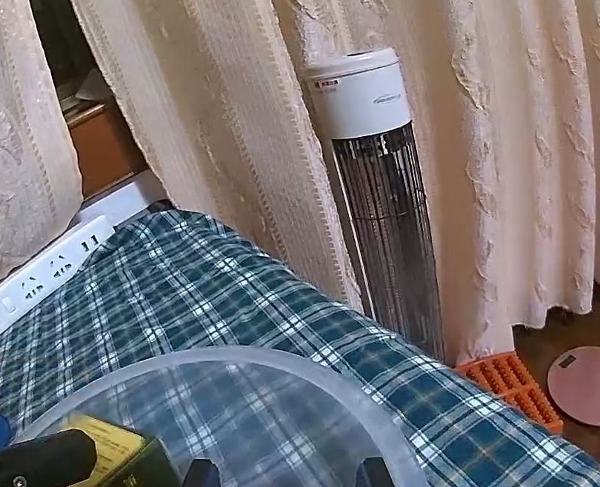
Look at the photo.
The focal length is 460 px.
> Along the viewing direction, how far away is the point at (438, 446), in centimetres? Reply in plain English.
The point at (438, 446) is at a depth of 16.0 cm.
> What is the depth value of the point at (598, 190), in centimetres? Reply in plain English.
Along the camera's viewing axis, the point at (598, 190) is 102.9 cm out.
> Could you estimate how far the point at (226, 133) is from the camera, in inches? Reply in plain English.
The distance between the lens and the point at (226, 133) is 21.6 in.
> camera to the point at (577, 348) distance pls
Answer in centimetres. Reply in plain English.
From where the picture was taken, the point at (577, 348) is about 105.3 cm away.
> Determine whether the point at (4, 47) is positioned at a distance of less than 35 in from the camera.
Yes
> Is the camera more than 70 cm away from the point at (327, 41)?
No
